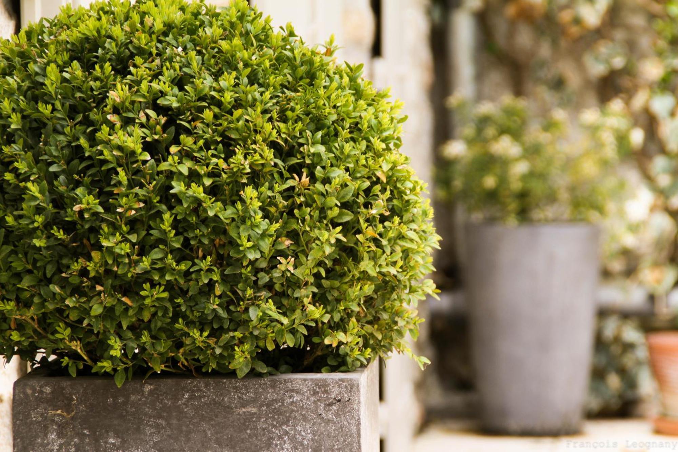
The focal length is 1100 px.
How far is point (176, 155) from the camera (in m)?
1.445
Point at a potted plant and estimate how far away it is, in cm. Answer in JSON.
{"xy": [532, 254], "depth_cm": 249.0}
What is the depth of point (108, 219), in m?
1.437
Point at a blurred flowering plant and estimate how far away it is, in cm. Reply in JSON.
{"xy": [535, 161], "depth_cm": 254.1}
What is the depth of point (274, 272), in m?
1.454
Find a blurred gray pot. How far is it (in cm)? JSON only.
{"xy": [533, 323], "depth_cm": 249.7}
